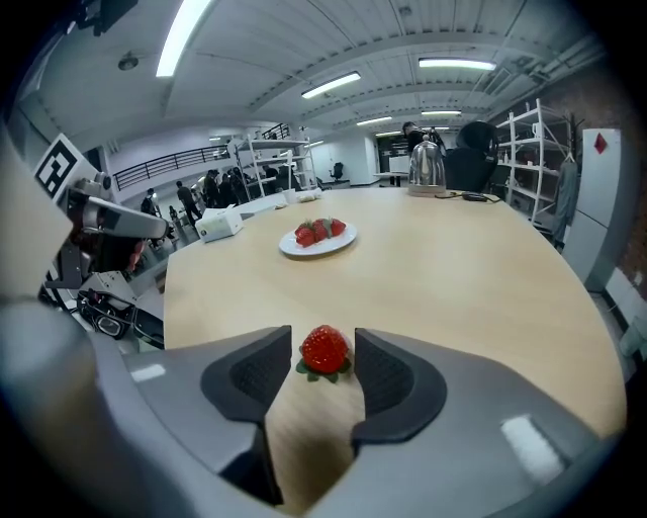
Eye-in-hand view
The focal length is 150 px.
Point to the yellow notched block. not in view
